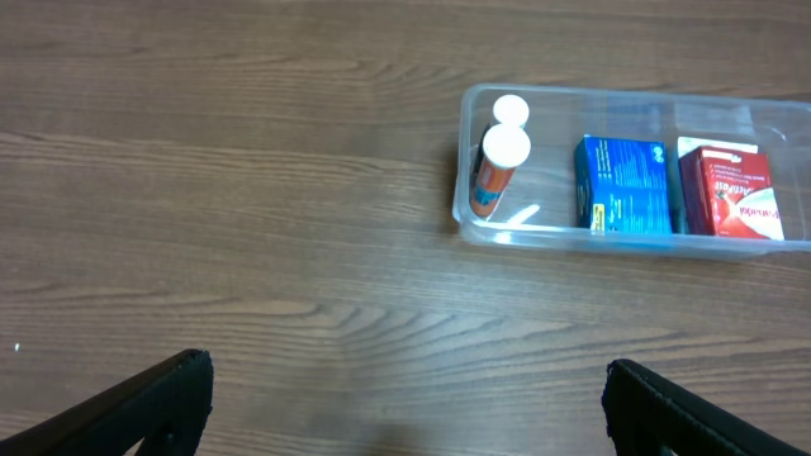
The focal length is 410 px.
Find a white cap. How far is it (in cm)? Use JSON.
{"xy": [504, 145], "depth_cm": 29.9}
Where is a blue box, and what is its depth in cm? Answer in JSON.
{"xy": [621, 169], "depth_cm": 40.6}
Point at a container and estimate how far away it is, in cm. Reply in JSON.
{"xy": [550, 128], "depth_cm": 41.4}
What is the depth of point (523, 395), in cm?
38.6
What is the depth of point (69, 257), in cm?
41.7
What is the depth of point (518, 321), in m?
0.404
